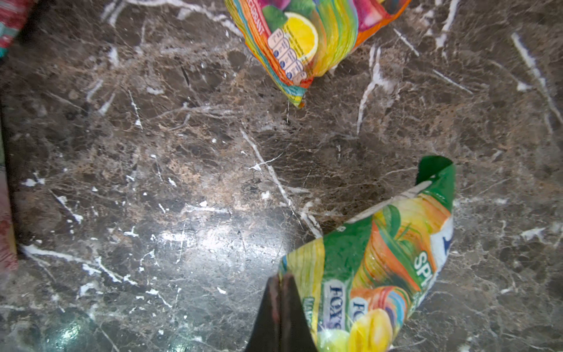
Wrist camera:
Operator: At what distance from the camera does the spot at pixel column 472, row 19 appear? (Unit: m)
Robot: roughly 0.163 m
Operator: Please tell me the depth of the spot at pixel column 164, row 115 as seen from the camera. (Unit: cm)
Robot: roughly 18.3 cm
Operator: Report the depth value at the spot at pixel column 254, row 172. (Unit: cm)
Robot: roughly 18.6 cm
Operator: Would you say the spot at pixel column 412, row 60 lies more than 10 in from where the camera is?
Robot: nope
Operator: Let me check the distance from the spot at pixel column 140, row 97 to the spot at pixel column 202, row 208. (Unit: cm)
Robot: roughly 11.2 cm
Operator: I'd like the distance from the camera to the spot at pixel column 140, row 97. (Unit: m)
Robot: roughly 0.183 m
